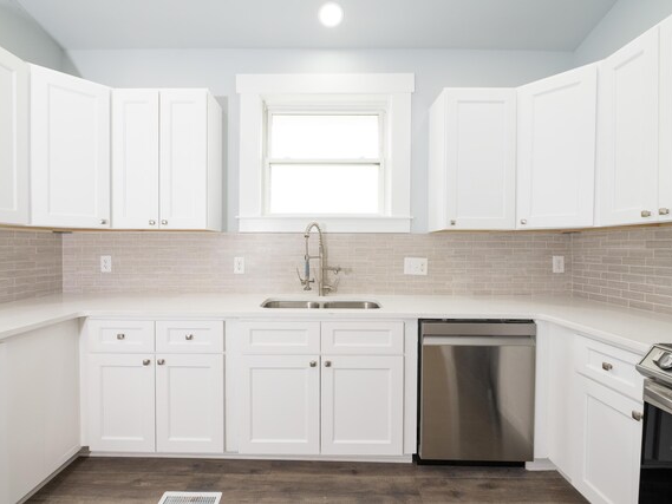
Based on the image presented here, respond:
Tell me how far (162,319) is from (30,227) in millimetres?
967

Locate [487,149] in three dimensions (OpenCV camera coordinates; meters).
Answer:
(0.94, -0.65, 2.35)

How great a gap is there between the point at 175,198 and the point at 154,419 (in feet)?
4.28

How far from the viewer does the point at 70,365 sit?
1.90m

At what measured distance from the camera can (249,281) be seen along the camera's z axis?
8.76 feet

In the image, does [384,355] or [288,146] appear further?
[288,146]

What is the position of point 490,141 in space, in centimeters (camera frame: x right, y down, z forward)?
(97, -70, 235)

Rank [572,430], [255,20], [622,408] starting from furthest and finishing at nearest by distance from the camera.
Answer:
[255,20] → [572,430] → [622,408]

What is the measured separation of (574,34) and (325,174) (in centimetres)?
198

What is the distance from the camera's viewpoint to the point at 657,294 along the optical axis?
2.10 metres

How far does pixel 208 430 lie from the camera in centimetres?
201

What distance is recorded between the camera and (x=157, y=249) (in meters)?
2.64

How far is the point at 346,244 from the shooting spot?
106 inches

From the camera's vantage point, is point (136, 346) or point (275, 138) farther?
point (275, 138)

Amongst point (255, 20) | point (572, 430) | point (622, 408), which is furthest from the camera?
point (255, 20)

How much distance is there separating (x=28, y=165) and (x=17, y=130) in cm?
19

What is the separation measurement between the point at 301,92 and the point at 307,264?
1.25 m

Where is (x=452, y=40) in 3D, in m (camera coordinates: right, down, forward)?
(0.83, -1.51, 2.65)

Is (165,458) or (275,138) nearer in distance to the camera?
(165,458)

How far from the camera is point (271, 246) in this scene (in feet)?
8.79

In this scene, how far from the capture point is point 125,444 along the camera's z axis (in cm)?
199

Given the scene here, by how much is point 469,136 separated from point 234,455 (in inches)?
94.1

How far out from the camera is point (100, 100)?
2.17 metres
